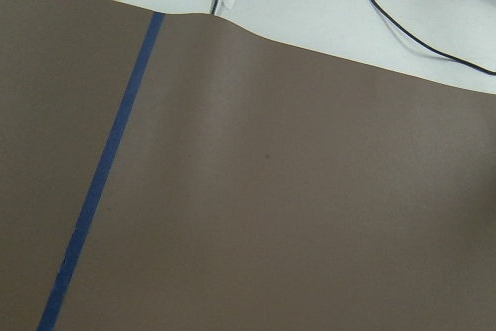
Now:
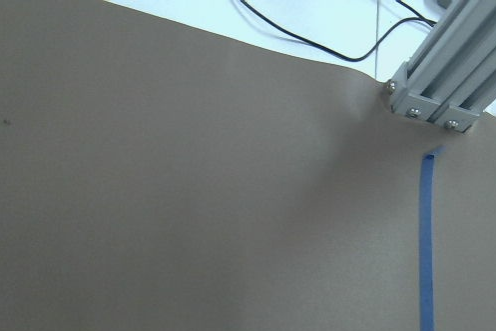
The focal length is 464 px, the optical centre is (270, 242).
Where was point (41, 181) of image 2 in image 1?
[295, 202]
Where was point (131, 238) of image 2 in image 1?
[360, 245]
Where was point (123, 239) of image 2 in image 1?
[355, 246]
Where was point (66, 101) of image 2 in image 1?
[303, 139]
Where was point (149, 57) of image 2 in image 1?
[357, 99]
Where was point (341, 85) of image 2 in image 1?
out of view
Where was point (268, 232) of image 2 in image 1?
[459, 240]
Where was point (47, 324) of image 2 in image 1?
[314, 307]
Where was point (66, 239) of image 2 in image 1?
[317, 246]
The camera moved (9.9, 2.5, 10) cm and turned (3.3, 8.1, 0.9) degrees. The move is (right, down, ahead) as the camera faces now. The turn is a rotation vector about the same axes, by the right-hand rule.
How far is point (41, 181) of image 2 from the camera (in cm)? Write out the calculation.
Match in image 1: (295, 202)
Lens distortion: small
Without the rotation = (295, 202) rotated by (-3.3, -8.1, -0.9) degrees = (229, 229)
Parallax in x = 229 - 41 = 188 px
Pixels from centre = 229 - 270 = -41 px
Depth = (focal length · move right - pixels from centre · move ahead) / parallax = (464 · 9.9 - (-41) · 10) / 188 = (4593.6 - (-410)) / 188 = 5003.6 / 188 = 26.6 cm
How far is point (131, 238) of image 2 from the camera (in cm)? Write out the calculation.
Match in image 1: (360, 245)
Lens distortion: small
Without the rotation = (360, 245) rotated by (-3.3, -8.1, -0.9) degrees = (294, 271)
Parallax in x = 294 - 131 = 163 px
Pixels from centre = 294 - 270 = 24 px
Depth = (focal length · move right - pixels from centre · move ahead) / parallax = (464 · 9.9 - 24 · 10) / 163 = (4593.6 - 240) / 163 = 4353.6 / 163 = 26.7 cm
